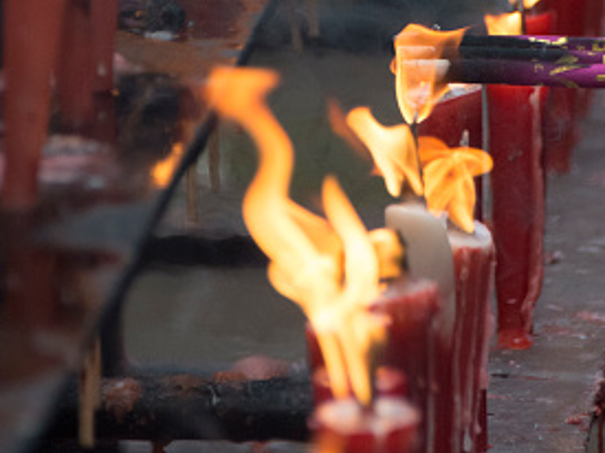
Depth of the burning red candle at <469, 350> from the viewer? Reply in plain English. Looking through the camera, the burning red candle at <469, 350> is about 1103 mm away.
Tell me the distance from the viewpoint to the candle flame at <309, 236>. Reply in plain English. The distance from the camera to the candle flame at <309, 236> is 1078 mm.
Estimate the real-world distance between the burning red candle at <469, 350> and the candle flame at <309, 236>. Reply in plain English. The distance from the burning red candle at <469, 350> to the candle flame at <309, 236> is 91 mm.
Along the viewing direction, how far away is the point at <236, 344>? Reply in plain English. The point at <236, 344> is at a depth of 1411 mm.
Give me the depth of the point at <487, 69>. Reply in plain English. The estimated depth of the point at <487, 69> from the camera is 1151 mm.
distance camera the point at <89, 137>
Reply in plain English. Measured from the camera, the point at <89, 137> is 1042 mm away.
